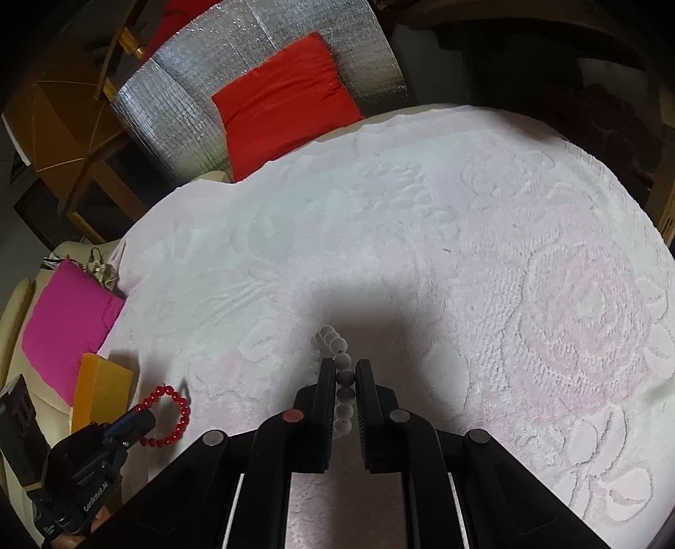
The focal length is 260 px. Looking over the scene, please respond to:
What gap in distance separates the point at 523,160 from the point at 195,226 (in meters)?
0.577

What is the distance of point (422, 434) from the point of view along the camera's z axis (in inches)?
2.63

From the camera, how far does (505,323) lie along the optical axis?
0.143 metres

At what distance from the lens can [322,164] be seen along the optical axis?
0.369 m

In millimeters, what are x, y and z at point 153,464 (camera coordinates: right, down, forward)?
(-210, 187, 188)

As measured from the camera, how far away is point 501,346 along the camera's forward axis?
0.136 m

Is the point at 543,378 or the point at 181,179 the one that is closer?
the point at 543,378

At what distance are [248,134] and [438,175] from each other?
0.625 m

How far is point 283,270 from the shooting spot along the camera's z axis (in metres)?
0.251

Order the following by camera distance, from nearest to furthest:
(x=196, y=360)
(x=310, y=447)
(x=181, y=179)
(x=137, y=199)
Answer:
1. (x=310, y=447)
2. (x=196, y=360)
3. (x=137, y=199)
4. (x=181, y=179)

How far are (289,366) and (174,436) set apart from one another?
14.7cm

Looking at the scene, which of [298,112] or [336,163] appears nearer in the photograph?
[336,163]

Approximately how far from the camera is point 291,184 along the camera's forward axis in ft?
1.205

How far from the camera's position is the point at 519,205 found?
0.595ft

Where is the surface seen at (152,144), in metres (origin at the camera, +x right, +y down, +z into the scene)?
(-0.772, -0.626, 0.712)

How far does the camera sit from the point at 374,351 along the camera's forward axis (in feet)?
0.565

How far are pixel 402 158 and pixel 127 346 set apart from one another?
551 mm

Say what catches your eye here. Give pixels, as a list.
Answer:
- white bracelet (338, 351)
